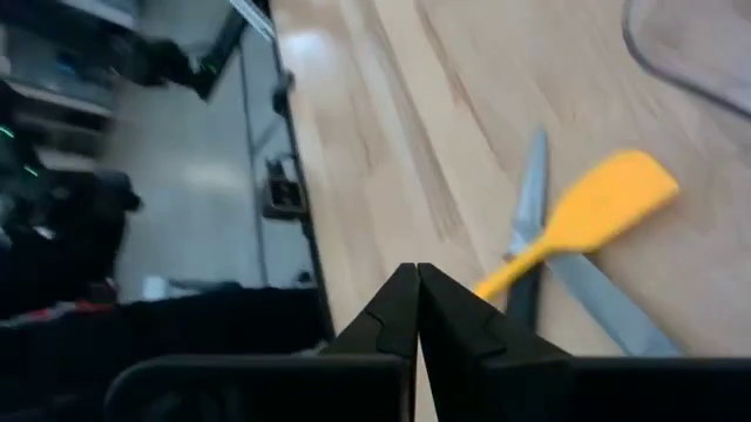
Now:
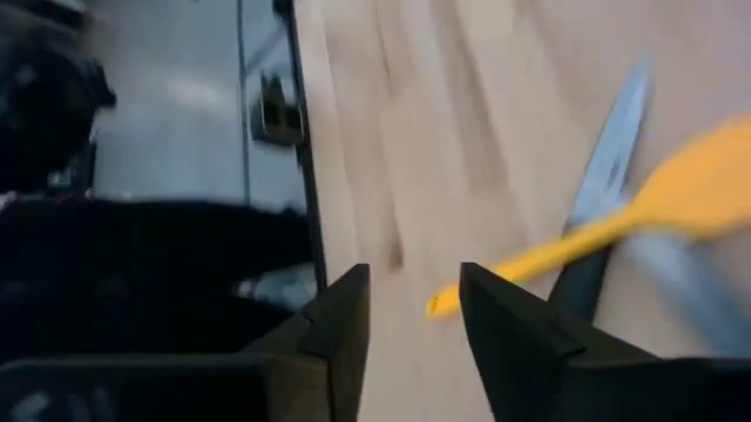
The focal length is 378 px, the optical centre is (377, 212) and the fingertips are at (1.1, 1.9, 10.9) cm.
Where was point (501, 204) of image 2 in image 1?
[461, 248]
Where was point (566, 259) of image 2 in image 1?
[510, 280]
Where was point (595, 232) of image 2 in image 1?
[526, 256]
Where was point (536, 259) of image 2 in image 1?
[490, 283]
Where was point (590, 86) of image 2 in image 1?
[510, 149]
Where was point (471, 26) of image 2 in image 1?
[423, 108]
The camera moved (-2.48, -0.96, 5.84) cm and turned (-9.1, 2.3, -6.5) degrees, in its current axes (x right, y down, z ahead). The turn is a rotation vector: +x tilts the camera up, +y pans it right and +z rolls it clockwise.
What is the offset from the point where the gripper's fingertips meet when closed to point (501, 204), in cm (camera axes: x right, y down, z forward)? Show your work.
Match in image 1: (461, 248)
Lens distortion: small
With the camera's turn undone = (461, 248) rotated by (9.1, -2.3, 6.5) degrees = (444, 196)
Disparity in x = 444 − 501 = -57 px
Pixels from centre = 444 − 377 = 67 px
Depth = (focal length × move right − pixels from centre × move ahead) / disparity = (378 × (-2.48) − 67 × 5.84) / (-57) = (-937.44 − 391.28) / (-57) = -1328.72 / (-57) = 23.3 cm
Right of the camera = (x − centre x) × depth / focal length = (501 − 377) × 23.3 / 378 = 7.6 cm
Down from the camera = (y − centre y) × depth / focal length = (204 − 212) × 23.3 / 378 = -0.5 cm
From the fingertips = (right, down, depth) − fingertips = (7.6, -0.5, 23.3) − (1.1, 1.9, 10.9) = (6.5, -2.4, 12.4) cm
Would closing now pinch that exact spot? no
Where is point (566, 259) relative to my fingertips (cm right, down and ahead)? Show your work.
Match in image 1: (510, 280)
Lens distortion: small
With the camera's turn undone = (510, 280) rotated by (9.1, -2.3, 6.5) degrees = (486, 232)
Disparity in x = 486 − 566 = -80 px
Pixels from centre = 486 − 377 = 109 px
Depth = (focal length × move right − pixels from centre × move ahead) / disparity = (378 × (-2.48) − 109 × 5.84) / (-80) = (-937.44 − 636.56) / (-80) = -1574 / (-80) = 19.7 cm
Right of the camera = (x − centre x) × depth / focal length = (566 − 377) × 19.7 / 378 = 9.8 cm
Down from the camera = (y − centre y) × depth / focal length = (259 − 212) × 19.7 / 378 = 2.4 cm
From the fingertips = (right, down, depth) − fingertips = (9.8, 2.4, 19.7) − (1.1, 1.9, 10.9) = (8.7, 0.5, 8.8) cm
Would closing now pinch that exact spot? no
